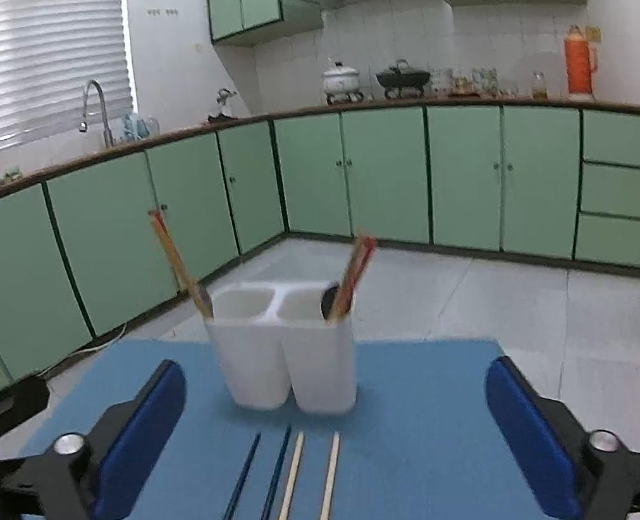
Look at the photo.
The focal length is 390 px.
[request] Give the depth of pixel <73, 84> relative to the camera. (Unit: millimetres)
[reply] About 1611 millimetres.
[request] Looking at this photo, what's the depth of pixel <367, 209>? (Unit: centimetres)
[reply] I'd say 209.4 centimetres.
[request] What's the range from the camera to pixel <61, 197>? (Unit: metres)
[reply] Somewhere near 1.249 metres.
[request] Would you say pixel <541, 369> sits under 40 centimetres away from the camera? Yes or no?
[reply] No.
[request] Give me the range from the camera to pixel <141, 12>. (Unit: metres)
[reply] Looks like 1.834 metres.
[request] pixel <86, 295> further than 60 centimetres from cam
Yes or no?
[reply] Yes.
